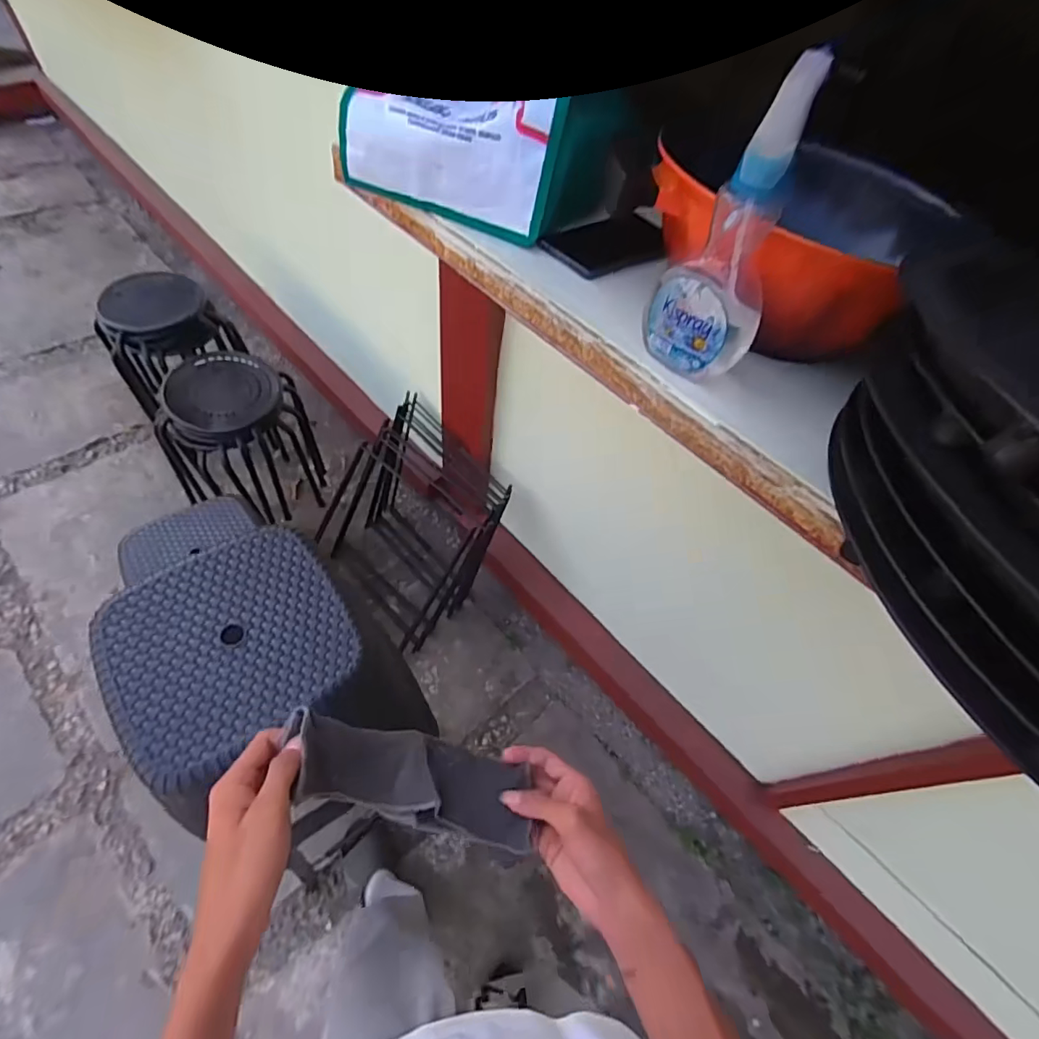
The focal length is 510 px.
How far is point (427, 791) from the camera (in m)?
0.402
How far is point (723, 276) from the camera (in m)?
0.343
